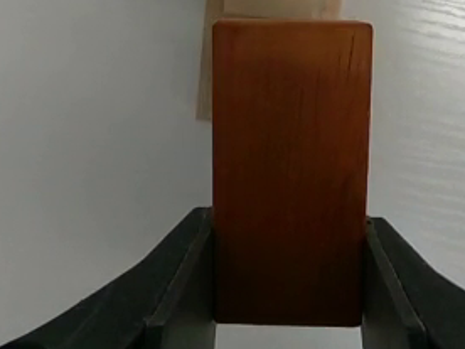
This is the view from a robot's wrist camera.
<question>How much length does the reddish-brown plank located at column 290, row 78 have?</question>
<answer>About 6.0 centimeters.</answer>
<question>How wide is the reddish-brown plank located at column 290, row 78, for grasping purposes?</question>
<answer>About 2.9 centimeters.</answer>
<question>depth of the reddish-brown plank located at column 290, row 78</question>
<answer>About 12.4 centimeters.</answer>
